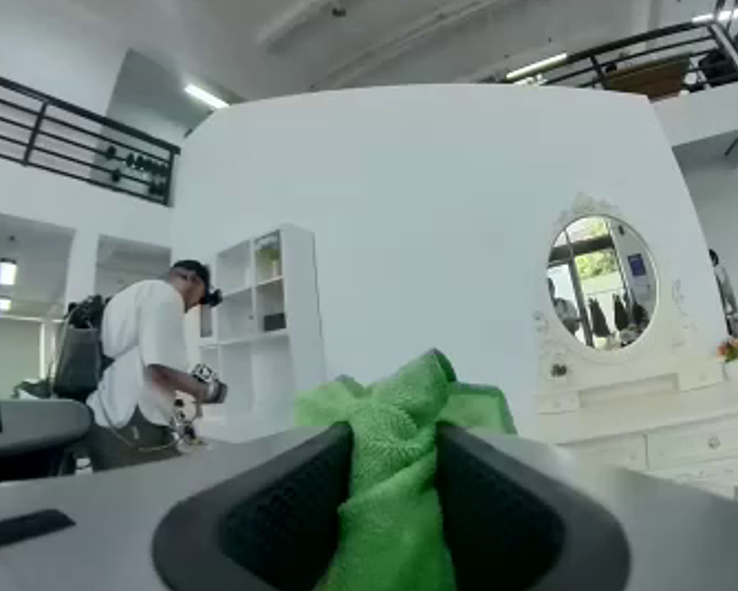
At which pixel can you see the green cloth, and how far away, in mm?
[386, 545], 92 mm

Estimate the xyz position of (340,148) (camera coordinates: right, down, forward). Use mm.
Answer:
(-200, -952, 2035)

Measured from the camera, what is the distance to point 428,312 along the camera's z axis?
164.0 cm

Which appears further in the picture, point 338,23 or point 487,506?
point 338,23

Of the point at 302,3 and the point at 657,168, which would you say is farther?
the point at 302,3

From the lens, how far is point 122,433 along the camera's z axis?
104.9cm

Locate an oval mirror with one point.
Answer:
(604, 278)

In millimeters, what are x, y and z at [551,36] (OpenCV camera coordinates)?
(3333, -4734, 4463)

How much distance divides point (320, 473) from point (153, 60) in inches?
208.93

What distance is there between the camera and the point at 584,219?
1246 mm

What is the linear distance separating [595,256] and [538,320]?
0.375 m

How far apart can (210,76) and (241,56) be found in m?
0.801

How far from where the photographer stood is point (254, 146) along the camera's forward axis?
254.3 cm

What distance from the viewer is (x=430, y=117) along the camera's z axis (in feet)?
5.590

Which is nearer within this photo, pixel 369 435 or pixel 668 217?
pixel 369 435

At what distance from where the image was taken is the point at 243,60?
445.6 centimetres

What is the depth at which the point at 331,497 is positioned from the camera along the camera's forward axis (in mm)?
95

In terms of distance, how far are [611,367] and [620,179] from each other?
0.816 metres

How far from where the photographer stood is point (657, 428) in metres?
0.751
